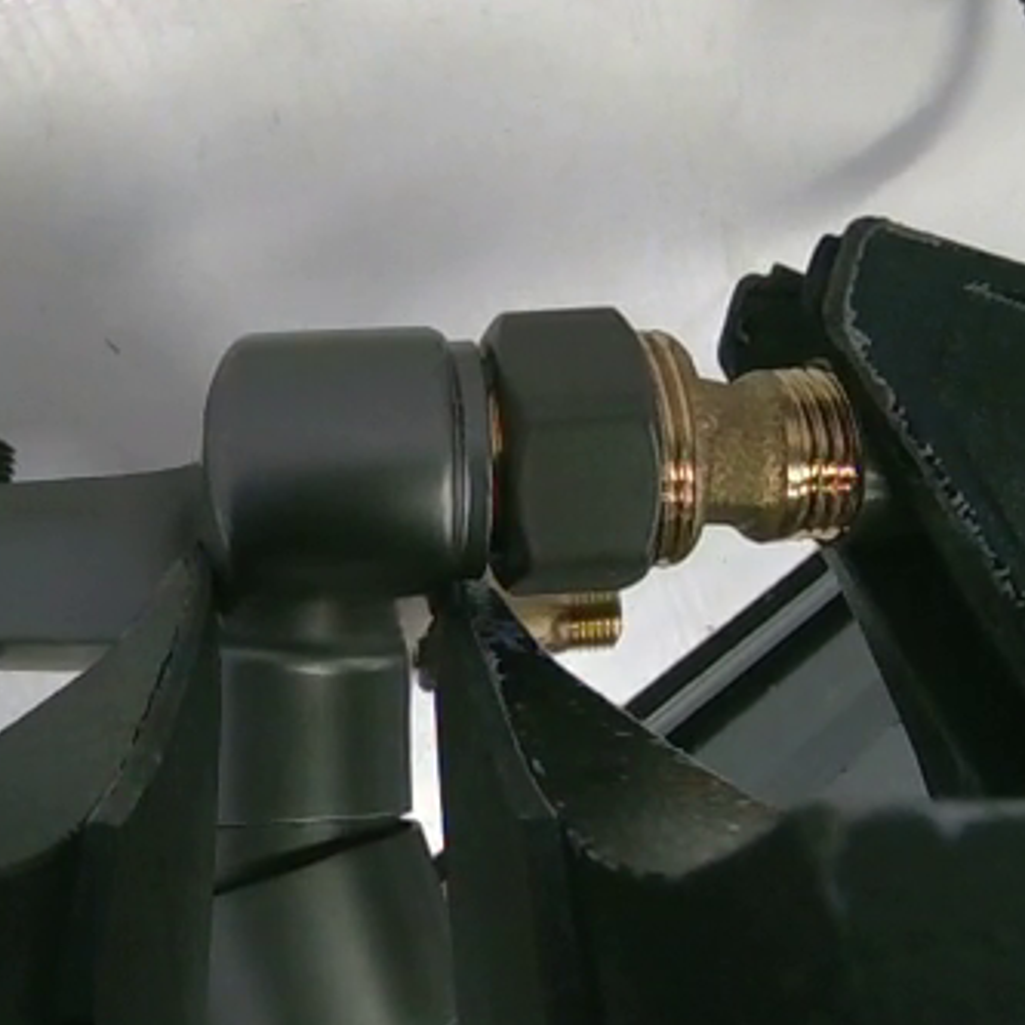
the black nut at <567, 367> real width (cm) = 1.7
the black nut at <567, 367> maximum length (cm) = 3.1
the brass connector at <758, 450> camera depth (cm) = 13.8
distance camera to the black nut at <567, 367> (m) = 0.133
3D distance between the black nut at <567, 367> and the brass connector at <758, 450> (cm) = 2.5
